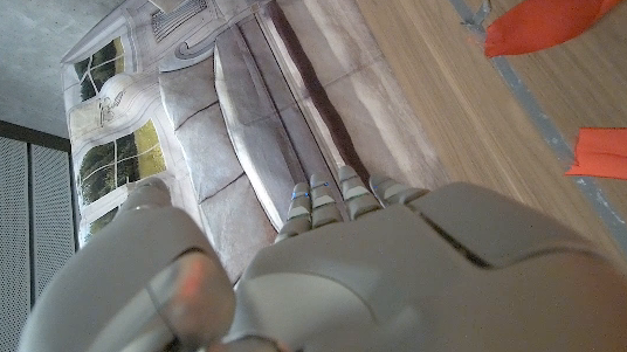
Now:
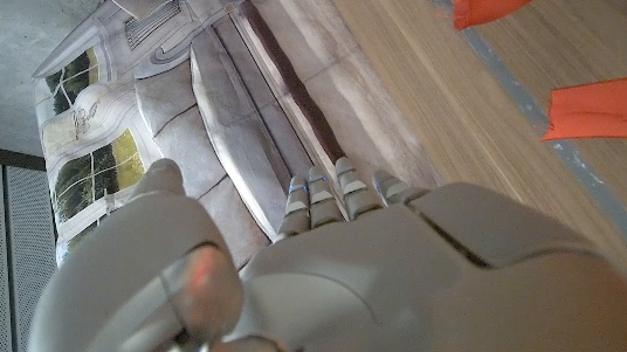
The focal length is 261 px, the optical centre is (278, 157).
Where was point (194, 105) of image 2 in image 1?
[216, 102]
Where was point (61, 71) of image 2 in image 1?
[89, 59]
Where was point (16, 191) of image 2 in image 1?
[40, 169]
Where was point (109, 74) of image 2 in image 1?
[135, 65]
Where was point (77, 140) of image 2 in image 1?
[102, 128]
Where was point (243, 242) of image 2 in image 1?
[256, 239]
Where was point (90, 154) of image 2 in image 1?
[114, 142]
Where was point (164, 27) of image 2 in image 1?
[190, 22]
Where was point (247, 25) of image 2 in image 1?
[271, 26]
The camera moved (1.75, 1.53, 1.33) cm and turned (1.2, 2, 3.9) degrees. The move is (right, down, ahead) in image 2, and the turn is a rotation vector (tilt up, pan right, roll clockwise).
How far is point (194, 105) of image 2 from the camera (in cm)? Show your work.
In image 1: (216, 102)
Lens distortion: small
With the camera's turn undone = (216, 102) rotated by (-1.2, -2, -3.9) degrees = (203, 112)
Parallax in x = 203 - 194 = 9 px, too small to triangulate
Estimated depth: about 62.5 cm
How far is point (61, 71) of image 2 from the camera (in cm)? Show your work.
In image 1: (89, 59)
Lens distortion: small, but non-square pixels can throw off triangulation
Estimated depth: about 84.1 cm
